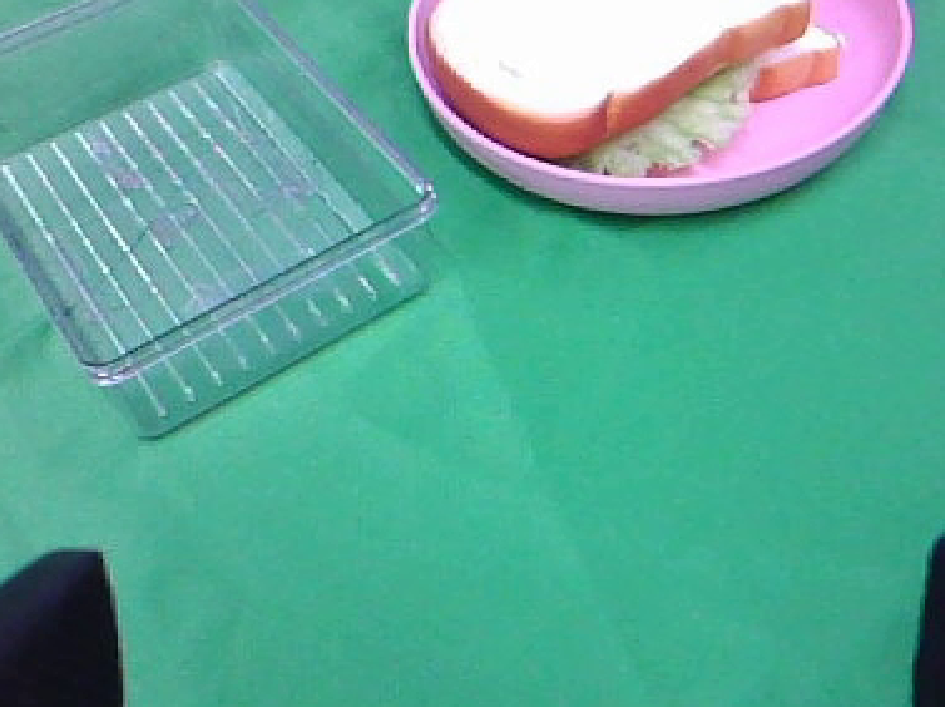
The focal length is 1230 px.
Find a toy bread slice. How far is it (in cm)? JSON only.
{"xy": [800, 63], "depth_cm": 51.8}
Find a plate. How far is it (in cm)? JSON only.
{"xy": [795, 134], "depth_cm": 51.0}
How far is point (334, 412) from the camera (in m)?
0.436
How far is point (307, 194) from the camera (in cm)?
50.6
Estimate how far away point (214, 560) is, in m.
0.402
